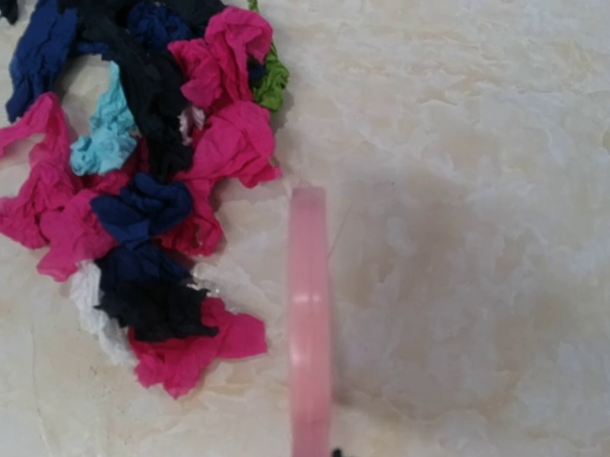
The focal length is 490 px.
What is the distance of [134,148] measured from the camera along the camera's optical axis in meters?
0.258

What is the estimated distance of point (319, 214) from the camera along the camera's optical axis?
0.424ft

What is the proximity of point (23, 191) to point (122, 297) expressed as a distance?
0.317 ft

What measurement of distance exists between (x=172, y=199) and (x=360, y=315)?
121mm

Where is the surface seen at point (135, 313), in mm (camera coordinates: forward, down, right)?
(221, 40, -79)

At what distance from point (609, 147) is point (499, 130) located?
9.2 centimetres

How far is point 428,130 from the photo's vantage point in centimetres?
31.7

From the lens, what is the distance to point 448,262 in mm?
287

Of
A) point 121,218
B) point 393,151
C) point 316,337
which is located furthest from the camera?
point 393,151

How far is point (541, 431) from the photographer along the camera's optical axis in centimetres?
25.6

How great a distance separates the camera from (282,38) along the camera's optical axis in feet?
1.097

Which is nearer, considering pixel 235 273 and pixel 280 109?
pixel 235 273

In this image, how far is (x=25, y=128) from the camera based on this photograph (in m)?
0.270

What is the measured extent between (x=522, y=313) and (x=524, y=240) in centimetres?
4.7

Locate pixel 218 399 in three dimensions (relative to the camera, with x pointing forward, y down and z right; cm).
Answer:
(25.2, 9.2, -4.6)

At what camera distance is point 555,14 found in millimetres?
368

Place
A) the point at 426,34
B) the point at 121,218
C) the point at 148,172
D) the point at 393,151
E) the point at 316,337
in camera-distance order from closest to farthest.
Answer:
the point at 316,337
the point at 121,218
the point at 148,172
the point at 393,151
the point at 426,34

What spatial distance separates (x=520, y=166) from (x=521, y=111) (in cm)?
4.6

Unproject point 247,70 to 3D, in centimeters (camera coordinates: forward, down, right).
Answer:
(28.5, -9.5, -3.4)

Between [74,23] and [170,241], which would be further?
[74,23]

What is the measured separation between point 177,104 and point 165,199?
0.056 metres

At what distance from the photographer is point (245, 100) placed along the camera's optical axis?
0.292 metres

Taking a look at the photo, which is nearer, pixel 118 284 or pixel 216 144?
pixel 118 284
